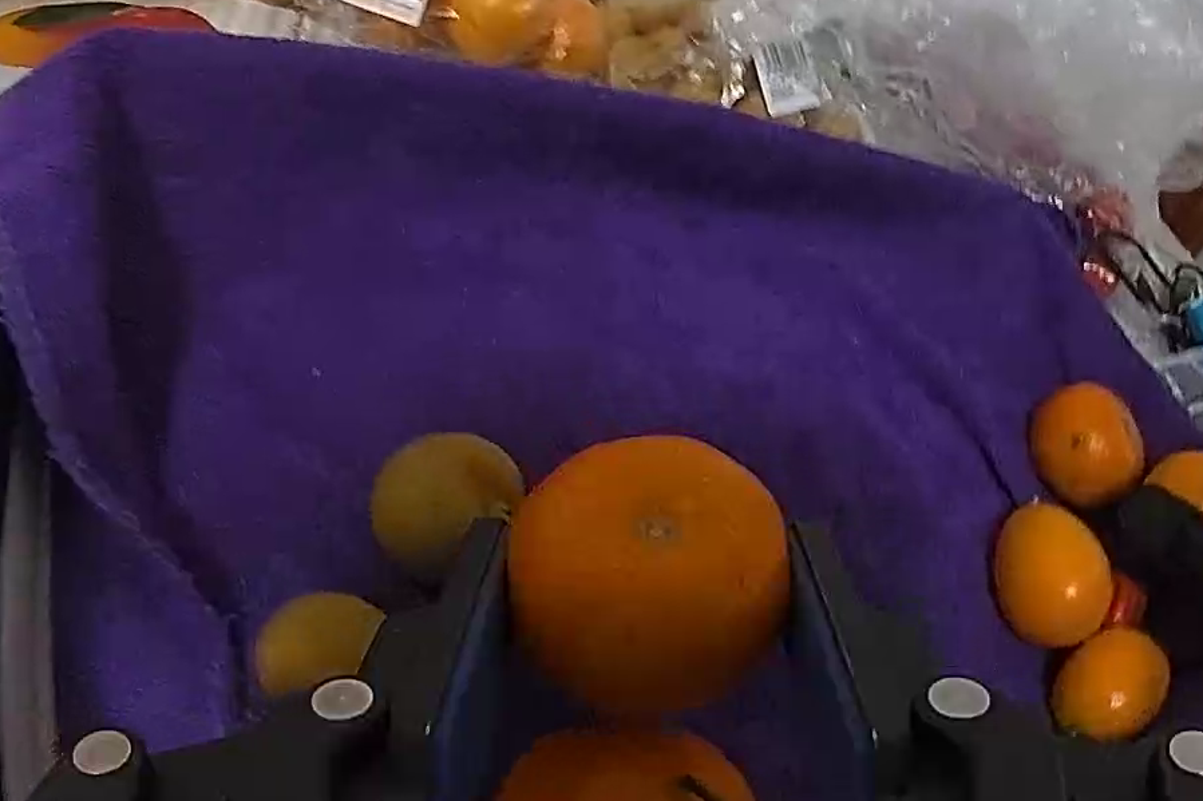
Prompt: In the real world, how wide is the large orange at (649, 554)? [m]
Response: Looks like 0.037 meters.

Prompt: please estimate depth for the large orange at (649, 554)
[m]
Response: The large orange at (649, 554) sits about 0.100 meters away.

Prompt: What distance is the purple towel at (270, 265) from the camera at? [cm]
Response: It's about 17.0 centimeters away.

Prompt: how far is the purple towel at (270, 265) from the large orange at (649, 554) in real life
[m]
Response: Around 0.117 meters.

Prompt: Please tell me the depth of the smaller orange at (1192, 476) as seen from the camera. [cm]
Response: Close to 19.6 centimeters.

